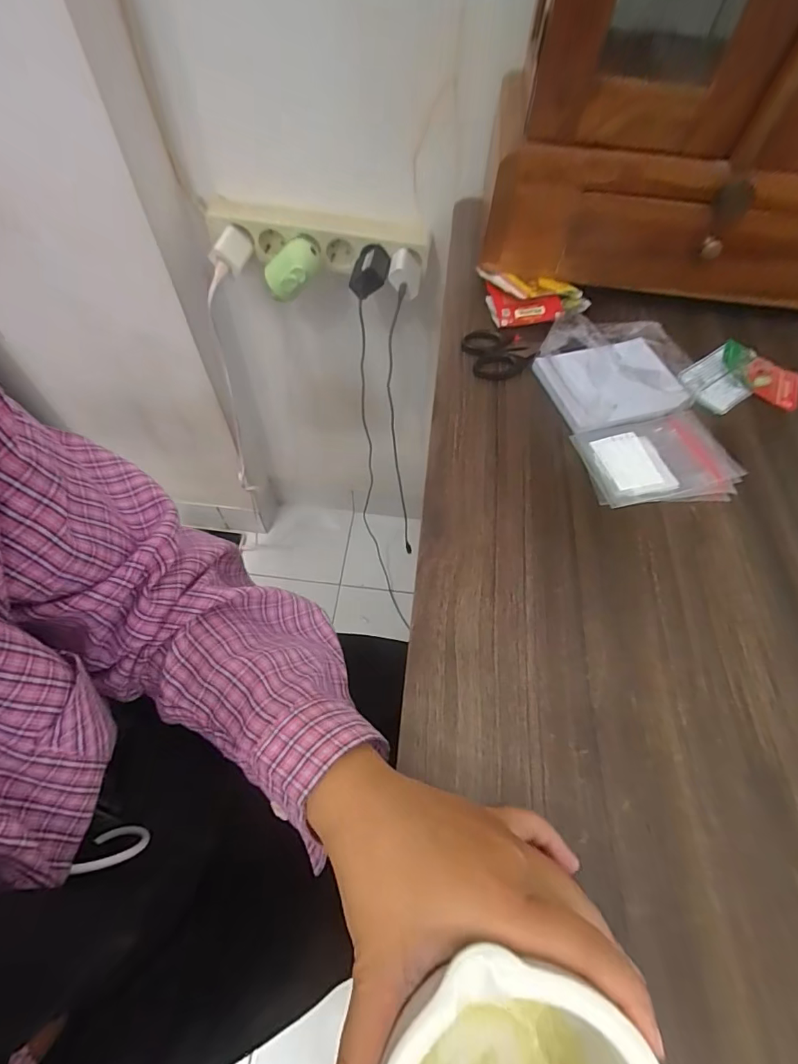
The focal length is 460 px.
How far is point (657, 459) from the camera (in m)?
0.347
